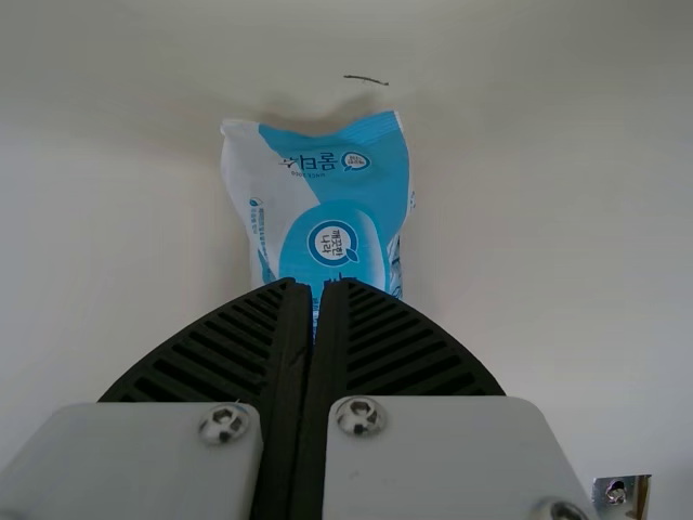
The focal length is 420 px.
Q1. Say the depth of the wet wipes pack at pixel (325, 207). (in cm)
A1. Somewhere near 16.9 cm.

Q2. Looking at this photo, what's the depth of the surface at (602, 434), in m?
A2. Around 0.257 m.

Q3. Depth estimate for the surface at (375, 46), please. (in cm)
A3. The depth is 20.8 cm.

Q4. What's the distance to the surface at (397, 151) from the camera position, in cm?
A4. Looks like 18.6 cm.

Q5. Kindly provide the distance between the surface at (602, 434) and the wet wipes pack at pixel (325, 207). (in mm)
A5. Around 228 mm.

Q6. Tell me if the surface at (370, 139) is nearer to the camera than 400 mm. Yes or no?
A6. Yes.

